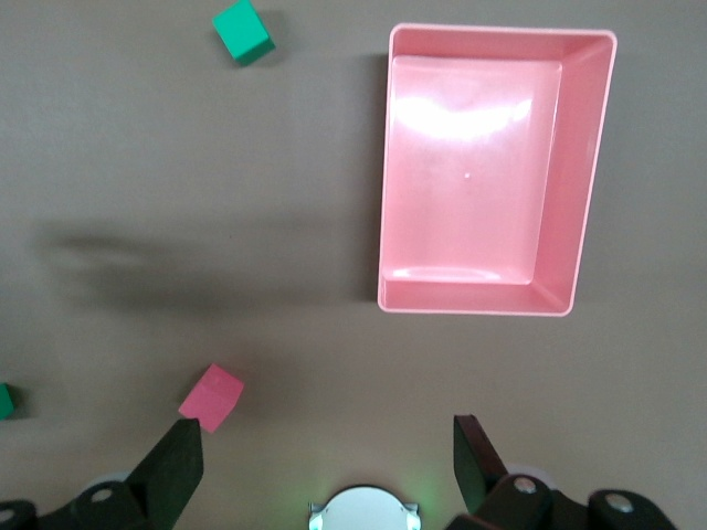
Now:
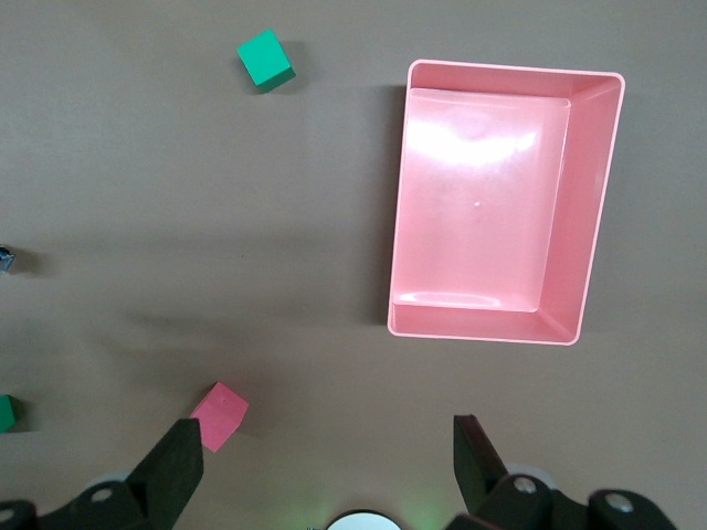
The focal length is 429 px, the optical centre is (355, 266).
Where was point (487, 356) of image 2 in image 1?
[481, 329]
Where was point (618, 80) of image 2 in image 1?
[609, 38]
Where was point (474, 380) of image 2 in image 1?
[469, 354]
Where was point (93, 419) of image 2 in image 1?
[90, 404]
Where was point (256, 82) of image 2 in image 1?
[234, 55]
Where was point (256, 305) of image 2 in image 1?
[247, 286]
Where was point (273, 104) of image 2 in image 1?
[253, 78]
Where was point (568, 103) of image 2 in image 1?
[559, 66]
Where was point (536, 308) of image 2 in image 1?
[530, 280]
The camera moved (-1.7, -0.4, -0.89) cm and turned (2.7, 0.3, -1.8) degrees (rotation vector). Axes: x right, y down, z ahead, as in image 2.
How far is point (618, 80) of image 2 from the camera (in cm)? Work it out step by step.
In image 1: (609, 38)
Lens distortion: small
Without the rotation = (609, 38) rotated by (-2.7, -0.3, 1.8) degrees = (607, 72)
Disparity in x = 607 - 618 = -11 px
Pixels from centre = 607 - 355 = 252 px
Depth = (focal length * move right - pixels from centre * move ahead) / disparity = (429 * (-1.7) - 252 * (-0.89)) / (-11) = (-729.3 - (-224.28)) / (-11) = -505.02 / (-11) = 45.9 cm
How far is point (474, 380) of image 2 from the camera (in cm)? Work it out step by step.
In image 1: (469, 354)
Lens distortion: small
Without the rotation = (469, 354) rotated by (-2.7, -0.3, 1.8) degrees = (465, 379)
Disparity in x = 465 - 474 = -9 px, too small to triangulate
Depth ~ 65.1 cm
